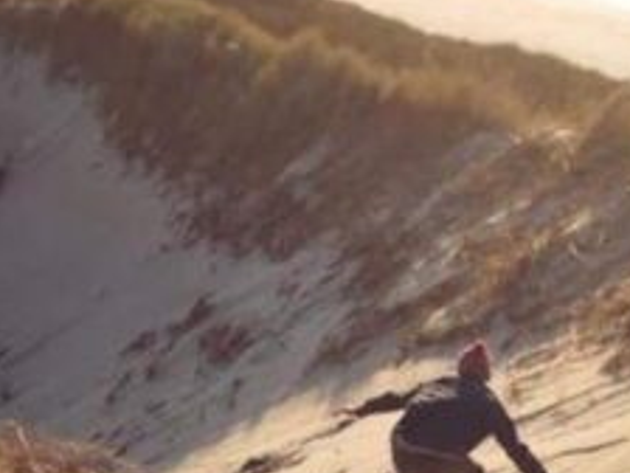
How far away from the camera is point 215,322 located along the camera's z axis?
13891 mm

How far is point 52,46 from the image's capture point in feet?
61.7

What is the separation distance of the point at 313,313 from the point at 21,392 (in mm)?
2624

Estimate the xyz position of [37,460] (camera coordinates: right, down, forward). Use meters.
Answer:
(-1.09, 0.89, 7.69)

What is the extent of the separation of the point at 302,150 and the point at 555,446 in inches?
247

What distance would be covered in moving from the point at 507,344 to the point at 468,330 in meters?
0.49

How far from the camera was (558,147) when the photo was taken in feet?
43.0

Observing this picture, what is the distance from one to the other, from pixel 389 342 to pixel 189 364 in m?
1.94

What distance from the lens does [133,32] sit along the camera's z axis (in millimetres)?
17839

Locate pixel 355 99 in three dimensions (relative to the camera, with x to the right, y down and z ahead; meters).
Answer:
(0.33, -1.09, 15.39)

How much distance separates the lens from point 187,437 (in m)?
12.2

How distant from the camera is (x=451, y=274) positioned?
12416mm

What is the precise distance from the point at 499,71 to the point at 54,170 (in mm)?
4224

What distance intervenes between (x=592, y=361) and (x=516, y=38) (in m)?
12.1

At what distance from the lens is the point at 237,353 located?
13199 mm

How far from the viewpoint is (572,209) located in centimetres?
1225

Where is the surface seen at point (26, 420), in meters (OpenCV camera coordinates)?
(-2.02, 1.31, 13.77)

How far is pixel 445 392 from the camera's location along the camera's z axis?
8.32 m
